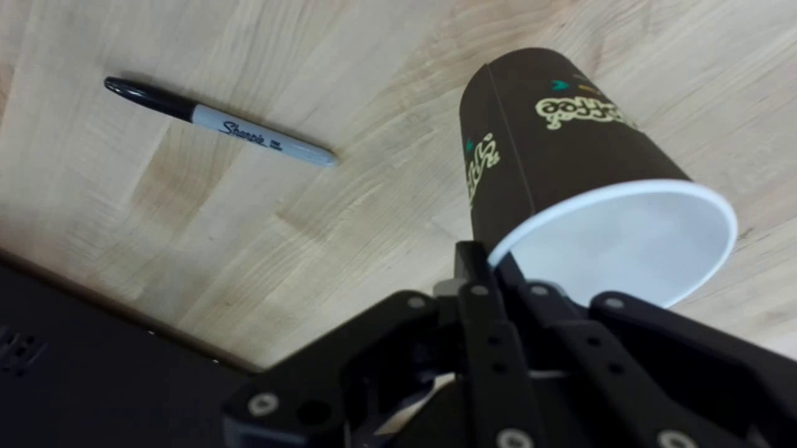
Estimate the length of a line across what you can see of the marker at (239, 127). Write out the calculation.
True span ≈ 14.1 cm
Opposite edges: (105, 81), (336, 161)
Span in the image = sqrt((336 - 105)^2 + (161 - 81)^2) = 244 px
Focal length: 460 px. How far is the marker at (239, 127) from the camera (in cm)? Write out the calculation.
Depth = focal length * true span / span in the image = 460 * 14.1 / 244 = 26.6 cm
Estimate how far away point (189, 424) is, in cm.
40.7
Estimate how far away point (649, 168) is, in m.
0.135
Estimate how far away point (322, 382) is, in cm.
9.1
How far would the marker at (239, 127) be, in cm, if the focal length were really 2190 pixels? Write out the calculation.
Depth = focal length * true span / span in the image = 2190 * 14.1 / 244 = 126.6 cm
